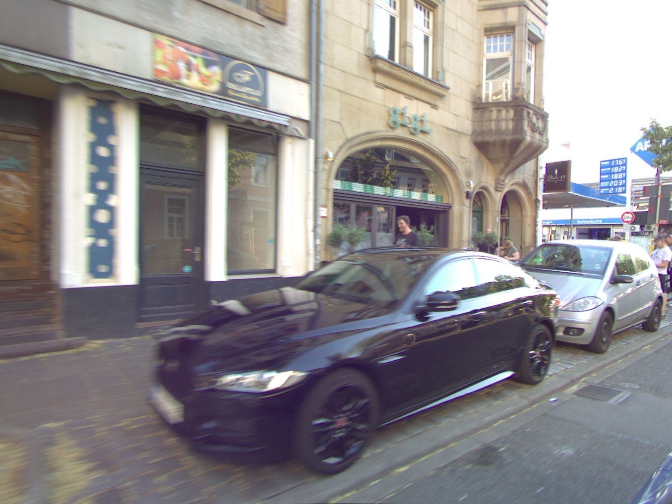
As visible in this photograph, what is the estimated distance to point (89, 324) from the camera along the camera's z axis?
5.66m

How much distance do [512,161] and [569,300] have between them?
7.19 meters

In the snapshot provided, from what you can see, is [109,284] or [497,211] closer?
[109,284]

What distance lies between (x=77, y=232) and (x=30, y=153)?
1.58 meters

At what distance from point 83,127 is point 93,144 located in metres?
0.23

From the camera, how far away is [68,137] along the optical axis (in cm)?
551

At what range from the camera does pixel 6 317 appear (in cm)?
535

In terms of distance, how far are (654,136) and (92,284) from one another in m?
22.3

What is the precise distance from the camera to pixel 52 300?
5.86m

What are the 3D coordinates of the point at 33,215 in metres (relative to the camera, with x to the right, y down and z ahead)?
(-4.39, -0.51, 6.19)

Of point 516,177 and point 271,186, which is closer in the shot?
point 271,186

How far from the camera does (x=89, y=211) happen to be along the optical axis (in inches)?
223

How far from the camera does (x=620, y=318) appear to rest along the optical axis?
6.13 metres

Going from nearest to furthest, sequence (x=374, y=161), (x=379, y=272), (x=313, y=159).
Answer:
(x=379, y=272) → (x=313, y=159) → (x=374, y=161)

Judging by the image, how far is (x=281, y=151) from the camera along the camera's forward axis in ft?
25.1

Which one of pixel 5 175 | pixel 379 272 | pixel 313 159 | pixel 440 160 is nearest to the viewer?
pixel 379 272

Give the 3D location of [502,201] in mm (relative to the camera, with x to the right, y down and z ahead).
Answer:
(5115, -1495, 12586)

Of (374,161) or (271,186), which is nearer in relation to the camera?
(271,186)

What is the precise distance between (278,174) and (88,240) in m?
3.30

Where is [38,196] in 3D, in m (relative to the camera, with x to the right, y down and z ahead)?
(-4.34, -0.78, 6.21)

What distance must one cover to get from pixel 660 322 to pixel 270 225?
24.0 feet

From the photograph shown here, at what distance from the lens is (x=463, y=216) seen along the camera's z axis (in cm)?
1129

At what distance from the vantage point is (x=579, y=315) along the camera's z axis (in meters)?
5.70
